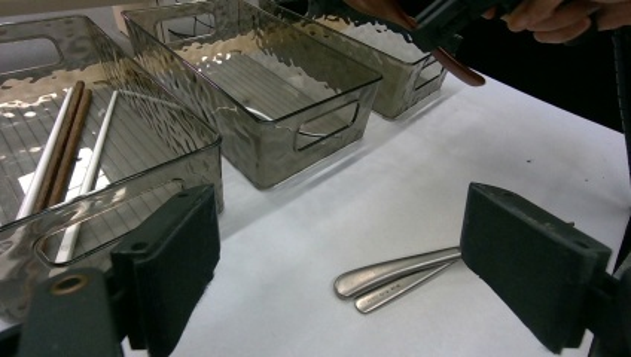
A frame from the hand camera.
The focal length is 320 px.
Pixel (585, 39) appears at a camera distance of 26.4cm.
Pixel (493, 298) is at a depth of 25.0cm.
The z-distance from the camera to pixel (54, 223) is 16.7cm.
Between pixel (484, 198) and pixel (430, 104), the one that lies farther from the camera is pixel (430, 104).
Along the camera's viewing axis, pixel (143, 211) is 25.8cm out.
The distance of pixel (430, 104) from pixel (54, 223) is about 43.2cm.
The depth of pixel (348, 39) is 39.2cm.
